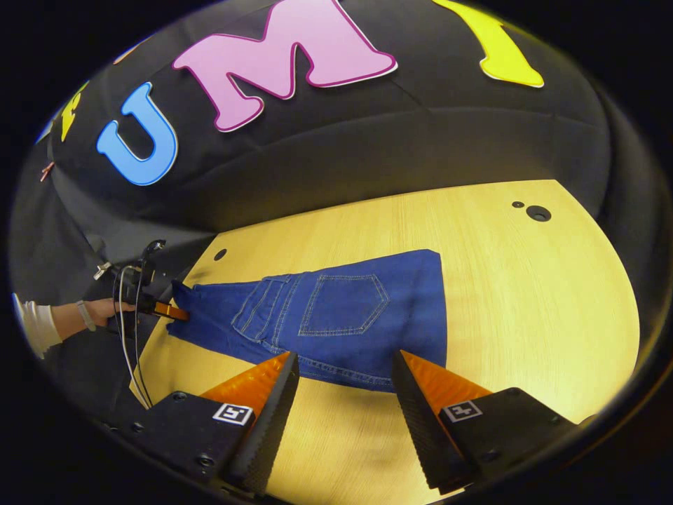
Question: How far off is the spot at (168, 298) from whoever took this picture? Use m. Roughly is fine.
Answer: Looks like 0.71m.

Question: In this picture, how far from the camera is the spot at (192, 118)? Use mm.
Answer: Close to 320mm.

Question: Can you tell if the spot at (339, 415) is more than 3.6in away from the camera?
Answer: yep

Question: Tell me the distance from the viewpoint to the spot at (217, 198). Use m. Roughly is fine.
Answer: It's about 0.53m away.

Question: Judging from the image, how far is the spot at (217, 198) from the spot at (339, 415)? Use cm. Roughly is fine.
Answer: Just about 60cm.

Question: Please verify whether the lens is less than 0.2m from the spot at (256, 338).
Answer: nope

